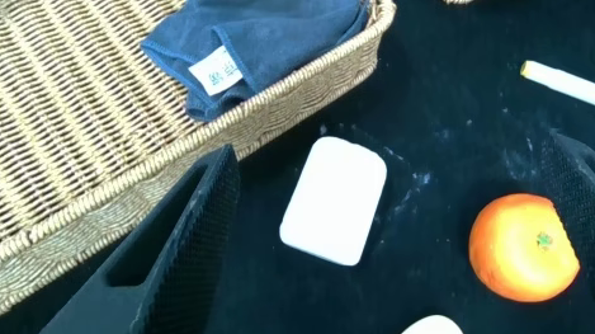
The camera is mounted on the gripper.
Would a 9 centimeters slot accommodate the white soap bar located at [326, 225] widthwise?
Yep.
wondering how long the white soap bar located at [326, 225] is
Give it in cm.
8.5
Tell me the distance between the white soap bar located at [326, 225] and the orange located at [523, 258]. Give it in cm.
13.1
